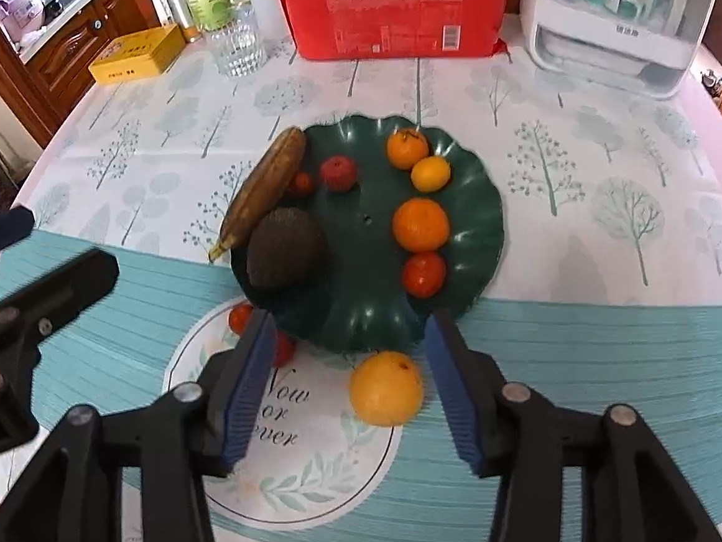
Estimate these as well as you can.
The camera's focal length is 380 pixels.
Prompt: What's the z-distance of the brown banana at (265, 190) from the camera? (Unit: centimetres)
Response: 31.1 cm

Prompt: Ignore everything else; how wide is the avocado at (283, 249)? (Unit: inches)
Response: 2.4 in

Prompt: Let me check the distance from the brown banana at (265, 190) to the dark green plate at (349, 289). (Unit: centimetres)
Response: 10.8 cm

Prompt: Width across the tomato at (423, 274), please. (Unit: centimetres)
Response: 3.4 cm

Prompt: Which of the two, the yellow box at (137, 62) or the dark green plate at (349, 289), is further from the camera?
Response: the yellow box

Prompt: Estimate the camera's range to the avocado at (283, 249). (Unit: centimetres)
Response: 28.3 cm

